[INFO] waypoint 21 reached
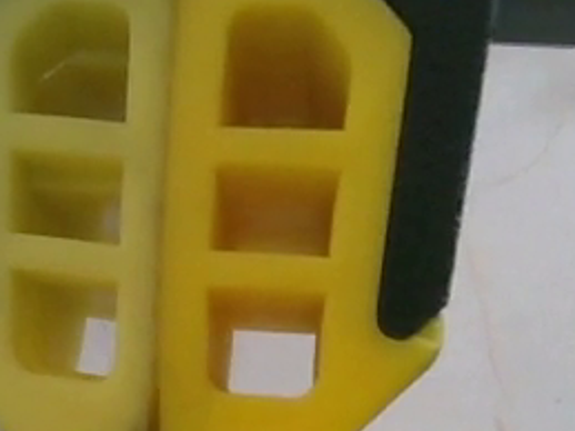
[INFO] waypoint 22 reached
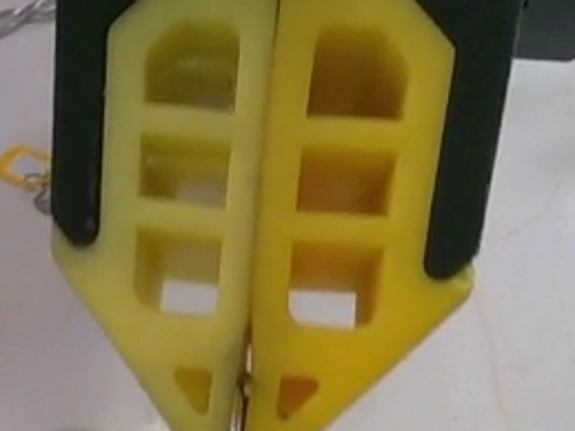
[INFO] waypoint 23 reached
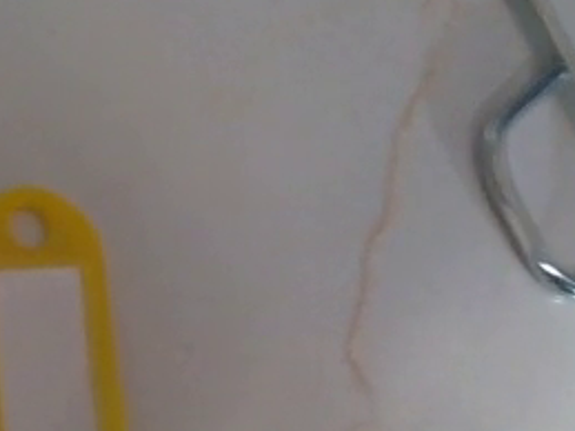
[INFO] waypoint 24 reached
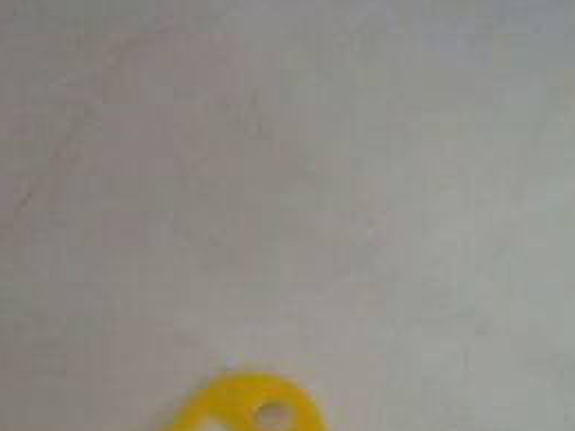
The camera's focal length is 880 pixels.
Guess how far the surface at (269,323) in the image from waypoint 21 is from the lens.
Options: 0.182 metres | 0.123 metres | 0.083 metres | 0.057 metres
0.083 metres

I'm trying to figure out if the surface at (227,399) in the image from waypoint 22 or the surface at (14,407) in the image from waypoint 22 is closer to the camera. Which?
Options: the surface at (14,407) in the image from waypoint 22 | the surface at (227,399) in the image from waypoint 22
the surface at (227,399) in the image from waypoint 22

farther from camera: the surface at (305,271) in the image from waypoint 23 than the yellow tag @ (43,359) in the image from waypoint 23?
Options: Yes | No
Yes

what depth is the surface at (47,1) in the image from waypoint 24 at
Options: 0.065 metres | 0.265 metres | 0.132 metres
0.132 metres

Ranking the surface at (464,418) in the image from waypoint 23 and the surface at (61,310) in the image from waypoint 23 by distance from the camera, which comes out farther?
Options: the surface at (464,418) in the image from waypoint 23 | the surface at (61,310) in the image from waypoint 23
the surface at (464,418) in the image from waypoint 23

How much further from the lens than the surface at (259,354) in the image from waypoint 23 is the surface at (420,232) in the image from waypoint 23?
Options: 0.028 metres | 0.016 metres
0.028 metres

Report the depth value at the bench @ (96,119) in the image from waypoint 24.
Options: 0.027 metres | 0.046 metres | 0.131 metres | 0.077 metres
0.131 metres

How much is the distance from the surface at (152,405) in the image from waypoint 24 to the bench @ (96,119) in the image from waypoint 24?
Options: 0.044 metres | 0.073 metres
0.044 metres

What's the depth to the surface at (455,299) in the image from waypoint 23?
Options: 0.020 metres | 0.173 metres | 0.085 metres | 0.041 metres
0.173 metres

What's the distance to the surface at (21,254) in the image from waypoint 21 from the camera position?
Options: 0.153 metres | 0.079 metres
0.079 metres

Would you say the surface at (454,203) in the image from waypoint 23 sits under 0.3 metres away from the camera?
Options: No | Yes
Yes

